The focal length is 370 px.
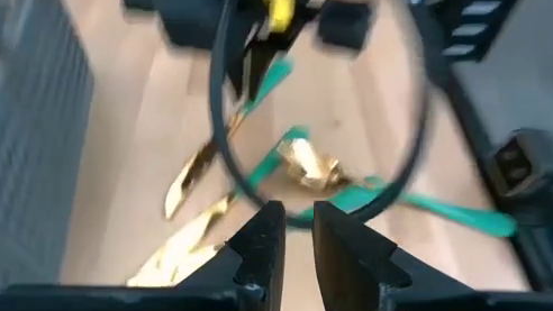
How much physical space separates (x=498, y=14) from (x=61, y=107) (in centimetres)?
69.5

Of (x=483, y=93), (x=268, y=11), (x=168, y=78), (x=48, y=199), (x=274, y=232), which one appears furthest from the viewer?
(x=483, y=93)

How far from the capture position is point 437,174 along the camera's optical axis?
346mm

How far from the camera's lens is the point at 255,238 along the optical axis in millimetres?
78

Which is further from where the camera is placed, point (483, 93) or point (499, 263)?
point (483, 93)

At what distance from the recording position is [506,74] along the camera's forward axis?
5.247 ft

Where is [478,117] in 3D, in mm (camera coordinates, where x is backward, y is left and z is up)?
(-390, -209, 40)

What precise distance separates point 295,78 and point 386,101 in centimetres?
10.5

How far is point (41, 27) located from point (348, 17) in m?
0.241

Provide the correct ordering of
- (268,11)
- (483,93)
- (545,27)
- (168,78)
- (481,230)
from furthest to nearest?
(545,27) > (483,93) > (168,78) > (481,230) > (268,11)

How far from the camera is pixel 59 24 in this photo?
320 millimetres

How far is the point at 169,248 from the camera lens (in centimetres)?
28.9

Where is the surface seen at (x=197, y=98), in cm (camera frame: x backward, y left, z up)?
(-40.0, 8.9, 6.4)

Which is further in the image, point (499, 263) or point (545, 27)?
point (545, 27)

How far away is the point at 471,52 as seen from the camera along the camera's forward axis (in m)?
0.706

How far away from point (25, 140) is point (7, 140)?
0.023m

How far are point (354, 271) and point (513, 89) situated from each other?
5.818ft

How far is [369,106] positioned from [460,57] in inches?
16.61

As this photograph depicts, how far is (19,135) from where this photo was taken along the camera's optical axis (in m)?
0.230

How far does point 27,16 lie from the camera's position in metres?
0.258

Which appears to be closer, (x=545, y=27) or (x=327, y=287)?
(x=327, y=287)

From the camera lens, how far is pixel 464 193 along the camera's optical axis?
1.098 feet

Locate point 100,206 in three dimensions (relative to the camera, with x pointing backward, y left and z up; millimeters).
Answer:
(-311, 155, -45)
